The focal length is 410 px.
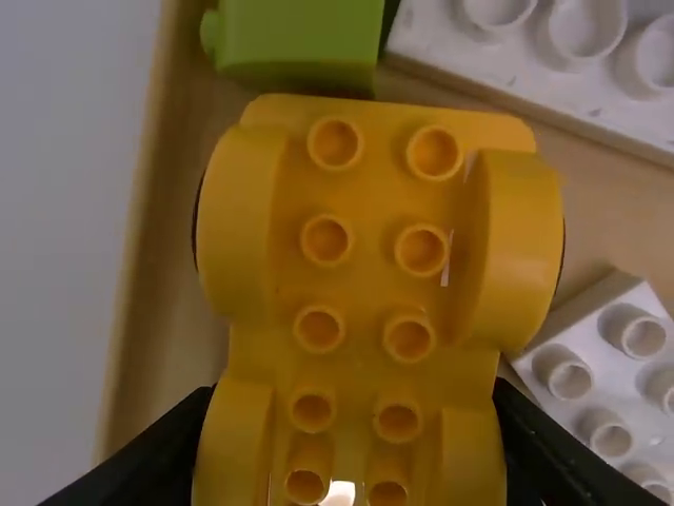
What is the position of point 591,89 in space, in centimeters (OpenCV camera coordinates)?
(4.6, -3.2, 7.7)

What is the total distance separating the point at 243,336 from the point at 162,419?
2.1 cm

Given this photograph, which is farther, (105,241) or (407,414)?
(105,241)

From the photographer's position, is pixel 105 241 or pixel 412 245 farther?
pixel 105 241

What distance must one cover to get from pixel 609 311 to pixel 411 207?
5.2 cm

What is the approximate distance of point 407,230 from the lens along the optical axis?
0.064 meters

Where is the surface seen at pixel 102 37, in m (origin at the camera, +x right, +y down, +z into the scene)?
(-0.057, -0.051, 0.095)

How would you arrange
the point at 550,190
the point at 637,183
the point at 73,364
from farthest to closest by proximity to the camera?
1. the point at 73,364
2. the point at 637,183
3. the point at 550,190

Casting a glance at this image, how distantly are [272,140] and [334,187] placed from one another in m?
0.012

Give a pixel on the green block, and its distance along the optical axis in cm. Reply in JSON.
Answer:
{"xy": [300, 37], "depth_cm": 6.7}

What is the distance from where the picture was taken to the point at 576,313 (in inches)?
3.49

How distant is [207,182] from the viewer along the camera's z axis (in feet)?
0.201

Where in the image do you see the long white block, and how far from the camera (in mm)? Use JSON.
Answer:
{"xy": [515, 58], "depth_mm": 76}

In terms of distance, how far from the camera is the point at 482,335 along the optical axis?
2.53 inches

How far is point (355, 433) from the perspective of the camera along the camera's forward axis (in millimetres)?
77

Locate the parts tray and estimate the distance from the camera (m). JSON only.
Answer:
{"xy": [173, 190], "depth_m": 0.097}

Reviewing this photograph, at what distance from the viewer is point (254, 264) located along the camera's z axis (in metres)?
0.062

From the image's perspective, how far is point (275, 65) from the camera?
7.2 cm

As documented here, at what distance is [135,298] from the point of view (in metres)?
0.101

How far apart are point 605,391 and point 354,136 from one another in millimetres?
76
